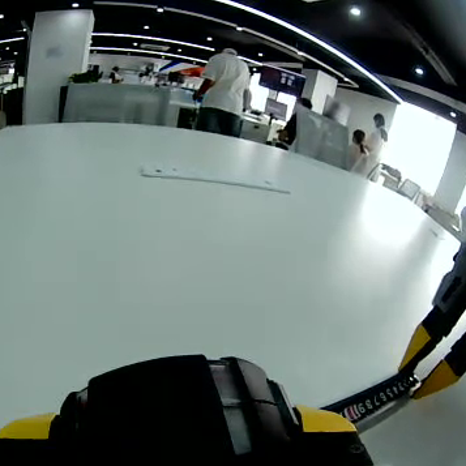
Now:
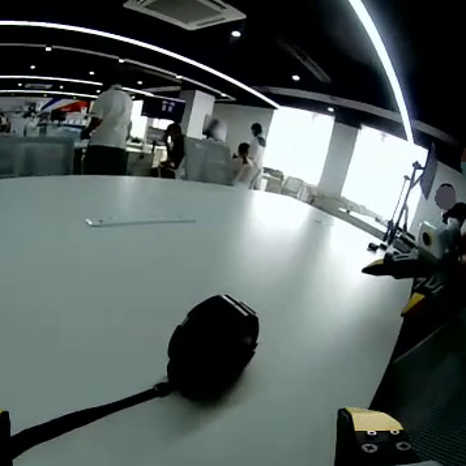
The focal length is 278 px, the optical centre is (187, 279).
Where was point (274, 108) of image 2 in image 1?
[397, 103]
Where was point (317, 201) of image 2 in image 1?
[432, 212]
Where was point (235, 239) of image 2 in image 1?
[333, 227]
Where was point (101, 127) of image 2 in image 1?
[213, 89]
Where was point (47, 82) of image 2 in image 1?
[163, 44]
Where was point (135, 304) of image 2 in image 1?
[125, 293]
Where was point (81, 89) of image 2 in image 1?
[200, 54]
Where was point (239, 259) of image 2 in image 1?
[331, 254]
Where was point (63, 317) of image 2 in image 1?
[13, 290]
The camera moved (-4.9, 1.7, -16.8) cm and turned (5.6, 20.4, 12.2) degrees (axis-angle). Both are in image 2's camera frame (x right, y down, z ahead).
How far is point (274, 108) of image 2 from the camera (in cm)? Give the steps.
In image 1: (397, 103)
Lens distortion: too large to triangulate
Estimated depth ≈ 577.3 cm
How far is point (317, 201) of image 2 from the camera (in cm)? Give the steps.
In image 1: (432, 212)
Lens distortion: too large to triangulate
Estimated depth ≈ 504.3 cm
